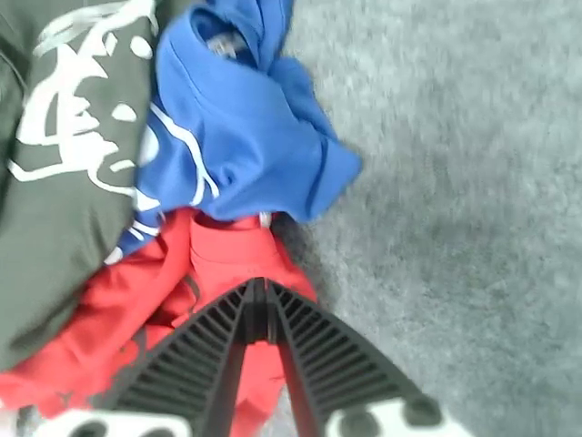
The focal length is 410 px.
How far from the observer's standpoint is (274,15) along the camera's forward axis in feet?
0.82

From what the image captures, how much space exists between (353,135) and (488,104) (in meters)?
0.07

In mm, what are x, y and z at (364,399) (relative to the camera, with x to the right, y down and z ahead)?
(15, 36, 82)

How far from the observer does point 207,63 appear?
0.614 ft

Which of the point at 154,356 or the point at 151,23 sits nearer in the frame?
the point at 154,356

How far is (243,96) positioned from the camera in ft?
0.60

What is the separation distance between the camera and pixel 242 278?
18.9 cm

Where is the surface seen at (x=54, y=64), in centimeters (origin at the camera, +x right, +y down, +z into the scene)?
(-12.7, -8.3, 22.1)

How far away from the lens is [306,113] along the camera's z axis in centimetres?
23.2

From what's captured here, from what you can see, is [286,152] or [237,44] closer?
[286,152]

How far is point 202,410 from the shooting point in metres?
0.08

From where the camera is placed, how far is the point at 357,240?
0.23m

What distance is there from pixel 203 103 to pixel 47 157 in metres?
0.08

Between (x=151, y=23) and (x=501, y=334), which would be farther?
(x=151, y=23)

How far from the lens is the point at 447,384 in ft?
0.68

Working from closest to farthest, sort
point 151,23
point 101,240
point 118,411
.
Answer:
point 118,411
point 101,240
point 151,23

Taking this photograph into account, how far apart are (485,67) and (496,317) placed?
0.14 m

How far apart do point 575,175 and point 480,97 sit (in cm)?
6.3

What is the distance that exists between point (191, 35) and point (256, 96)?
44 mm

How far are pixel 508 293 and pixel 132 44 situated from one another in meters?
0.23

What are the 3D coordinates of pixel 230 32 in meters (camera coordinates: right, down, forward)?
(-0.033, -0.105, 0.231)

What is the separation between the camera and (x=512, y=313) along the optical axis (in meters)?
0.21

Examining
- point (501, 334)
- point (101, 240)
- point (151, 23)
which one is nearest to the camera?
point (101, 240)
